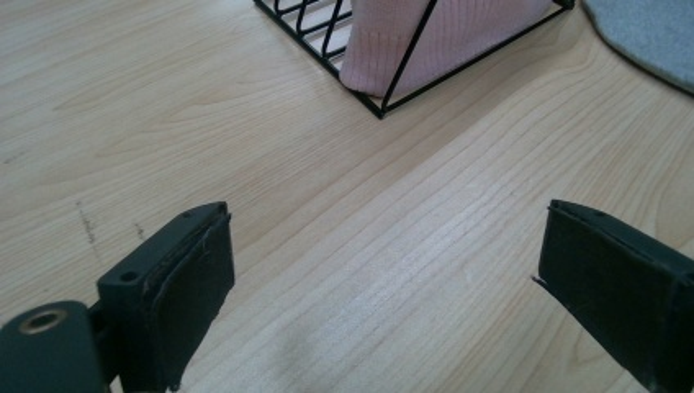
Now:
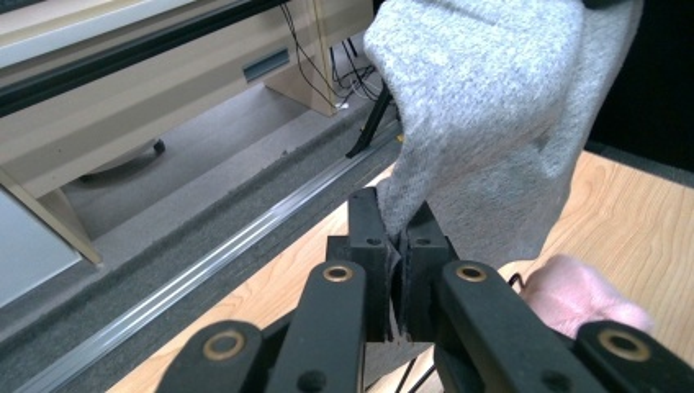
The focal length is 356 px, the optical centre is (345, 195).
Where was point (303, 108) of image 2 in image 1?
out of view
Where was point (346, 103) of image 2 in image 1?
out of view
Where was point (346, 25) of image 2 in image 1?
out of view
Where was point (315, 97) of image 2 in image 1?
out of view
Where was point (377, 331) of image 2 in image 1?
on the gripper
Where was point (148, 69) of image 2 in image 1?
out of view
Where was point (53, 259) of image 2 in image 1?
out of view
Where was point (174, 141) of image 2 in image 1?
out of view
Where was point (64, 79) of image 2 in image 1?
out of view
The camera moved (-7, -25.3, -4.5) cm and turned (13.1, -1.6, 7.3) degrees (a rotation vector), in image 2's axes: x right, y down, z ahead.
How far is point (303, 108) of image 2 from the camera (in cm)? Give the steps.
Same point in image 1: out of view, so can't triangulate
Estimated depth ≈ 182.1 cm
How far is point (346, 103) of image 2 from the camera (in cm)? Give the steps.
Same point in image 1: out of view, so can't triangulate
Estimated depth ≈ 181.4 cm
